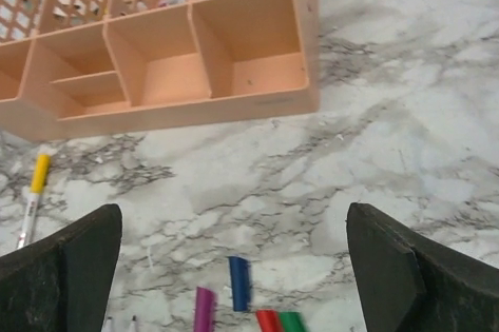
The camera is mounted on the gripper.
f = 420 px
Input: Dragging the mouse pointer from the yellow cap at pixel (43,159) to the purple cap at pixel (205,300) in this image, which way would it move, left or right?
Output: Right
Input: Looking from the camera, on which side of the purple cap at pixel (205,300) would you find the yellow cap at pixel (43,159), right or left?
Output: Left
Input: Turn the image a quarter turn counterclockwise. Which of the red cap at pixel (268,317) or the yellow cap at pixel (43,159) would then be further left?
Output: The yellow cap
